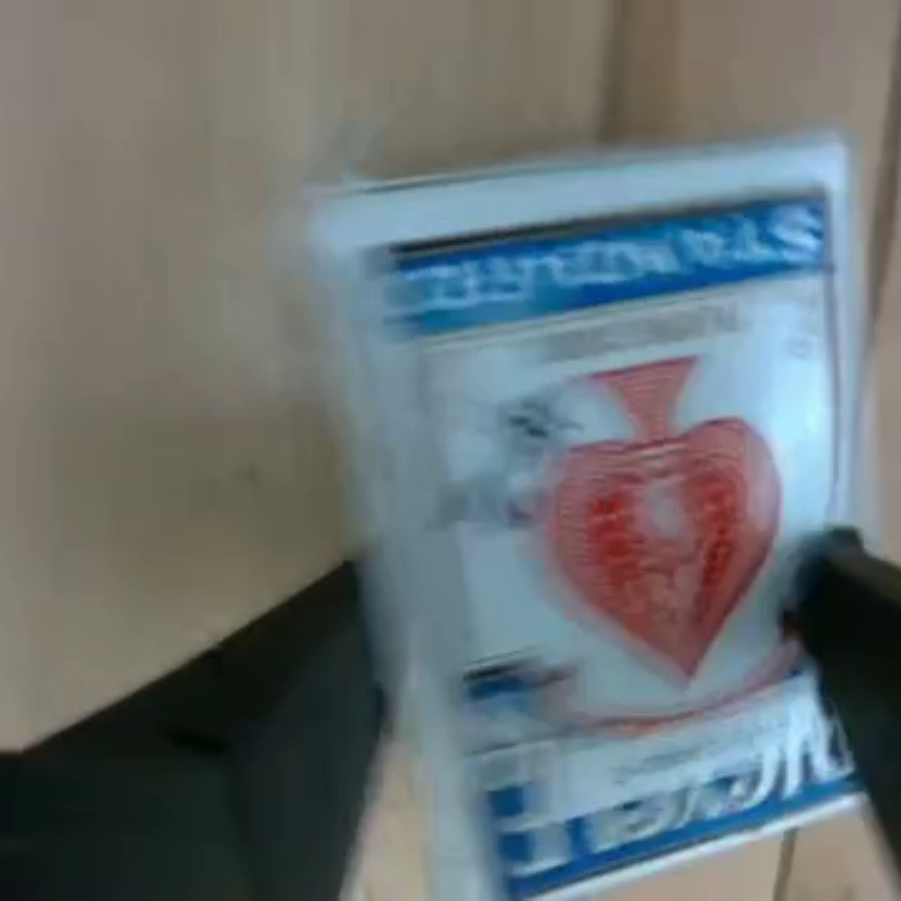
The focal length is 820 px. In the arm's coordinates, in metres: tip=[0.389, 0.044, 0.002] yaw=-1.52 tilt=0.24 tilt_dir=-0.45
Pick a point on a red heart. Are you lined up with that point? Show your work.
Red heart: at (659, 521)
Going straight down, the gripper lands at: (618, 579)
Offset right in the picture ≈ 0.003 m
Offset up in the picture ≈ 0.011 m
Picture right, in the arm's axes = (cos(yaw), sin(yaw)) = (cos(-1.52), sin(-1.52)) = (0.051, -0.999)
Picture up, in the arm's axes = (-sin(yaw), cos(yaw)) = (0.999, 0.051)
Move = offset right × picture right + offset up × picture up = 0.003 × (0.051, -0.999) + 0.011 × (0.999, 0.051) = (0.011, -0.002) m
Target = tip + move = (0.389, 0.044) + (0.011, -0.002) = (0.400, 0.042) m
Length of the move = √(0.011² + (-0.002)²) = 0.011 m
Lined up (within 0.02 m)? 0.011 < 0.02, so yes
